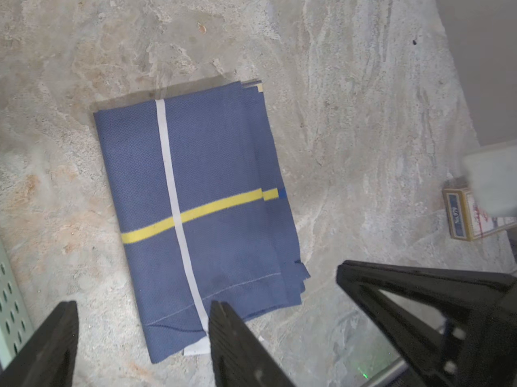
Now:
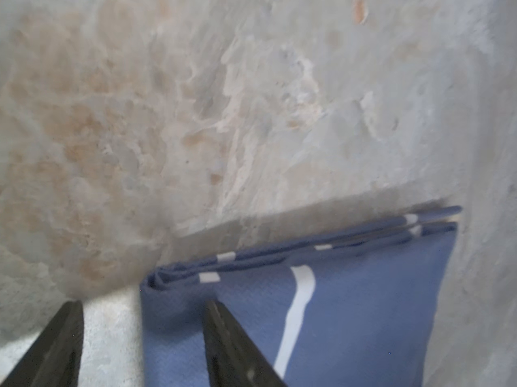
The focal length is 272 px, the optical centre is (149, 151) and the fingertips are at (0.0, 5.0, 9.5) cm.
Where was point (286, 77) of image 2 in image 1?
[174, 55]
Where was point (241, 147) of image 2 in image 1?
[160, 82]
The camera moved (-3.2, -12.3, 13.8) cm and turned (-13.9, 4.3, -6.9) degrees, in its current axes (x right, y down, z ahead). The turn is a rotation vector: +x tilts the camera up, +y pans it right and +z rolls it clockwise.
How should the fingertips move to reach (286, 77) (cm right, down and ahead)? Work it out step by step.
Same point in image 1: (174, 55)
Lens distortion: small
Without the rotation = (174, 55) rotated by (13.9, -4.3, 6.9) degrees = (172, -24)
Disparity in x = 172 − 286 = -114 px
Pixels from centre = 172 − 149 = 23 px
Depth = (focal length × move right − pixels from centre × move ahead) / disparity = (272 × (-3.2) − 23 × 13.8) / (-114) = (-870.4 − 317.4) / (-114) = -1187.8 / (-114) = 10.4 cm
Right of the camera = (x − centre x) × depth / focal length = (286 − 149) × 10.4 / 272 = 5.2 cm
Down from the camera = (y − centre y) × depth / focal length = (77 − 151) × 10.4 / 272 = -2.8 cm
From the fingertips = (right, down, depth) − fingertips = (5.2, -2.8, 10.4) − (0.0, 5.0, 9.5) = (5.2, -7.8, 0.9) cm
Between the fingers? no
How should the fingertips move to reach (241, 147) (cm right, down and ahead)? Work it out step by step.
Same point in image 1: (160, 82)
Lens distortion: small
Without the rotation = (160, 82) rotated by (13.9, -4.3, 6.9) degrees = (153, 7)
Disparity in y = 7 − 147 = -140 px
Pixels from centre = 7 − 151 = -144 px
Depth = (focal length × move down − pixels from centre × move ahead) / disparity = (272 × (-12.3) − (-144) × 13.8) / (-140) = (-3345.6 − (-1987.2)) / (-140) = -1358.4 / (-140) = 9.7 cm
Right of the camera = (x − centre x) × depth / focal length = (241 − 149) × 9.7 / 272 = 3.3 cm
Down from the camera = (y − centre y) × depth / focal length = (147 − 151) × 9.7 / 272 = -0.1 cm
From the fingertips = (right, down, depth) − fingertips = (3.3, -0.1, 9.7) − (0.0, 5.0, 9.5) = (3.3, -5.1, 0.2) cm
Between the fingers? no
